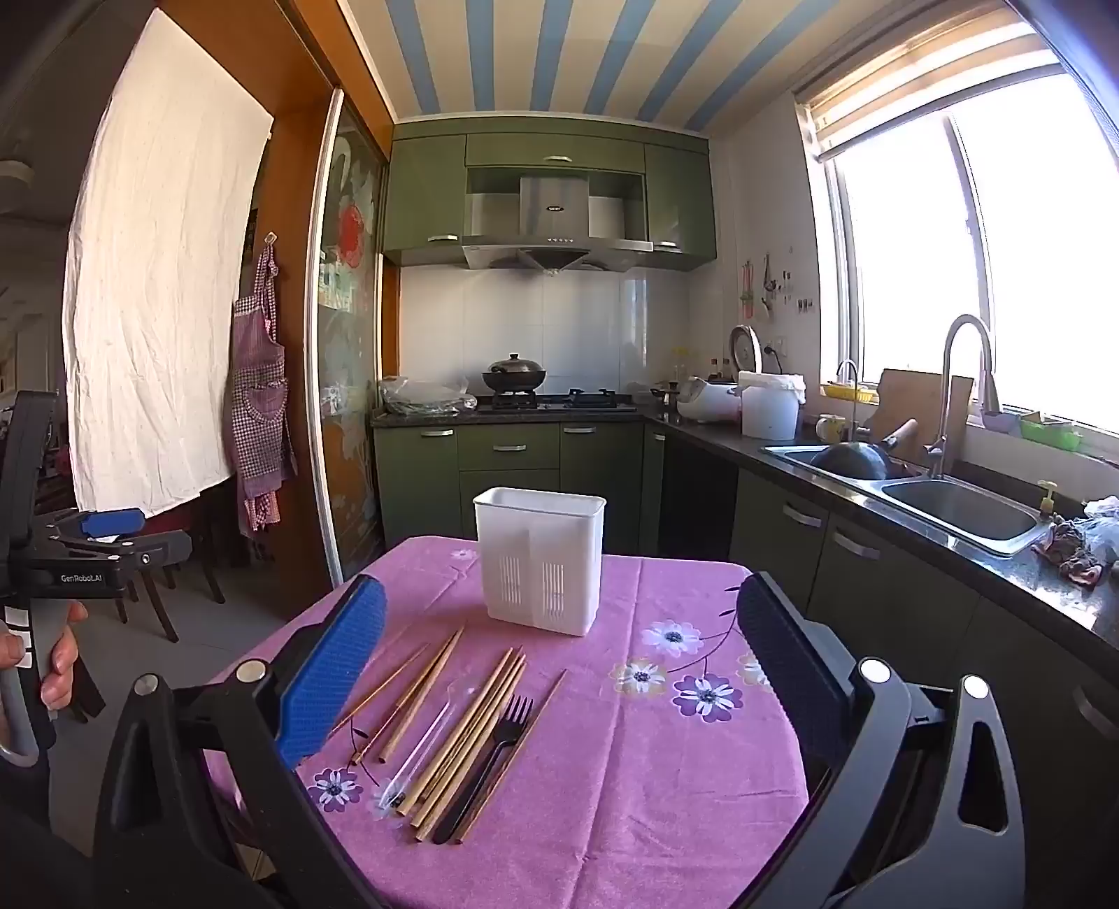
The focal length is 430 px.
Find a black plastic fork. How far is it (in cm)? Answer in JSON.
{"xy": [500, 740], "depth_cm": 32.0}
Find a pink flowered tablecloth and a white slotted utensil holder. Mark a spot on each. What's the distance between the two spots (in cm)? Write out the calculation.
Pink flowered tablecloth: at (650, 783), depth ≈ 26.9 cm
White slotted utensil holder: at (540, 561), depth ≈ 47.2 cm
Offset across the image ≈ 17.4 cm
Depth offset = 47.2 − 26.9 = 20.3 cm
Distance = √(offset across the image² + depth offset²) = √(17.4² + 20.3²) = 26.7 cm
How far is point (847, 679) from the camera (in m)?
0.062
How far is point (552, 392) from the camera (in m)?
2.484
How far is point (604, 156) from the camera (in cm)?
185.0
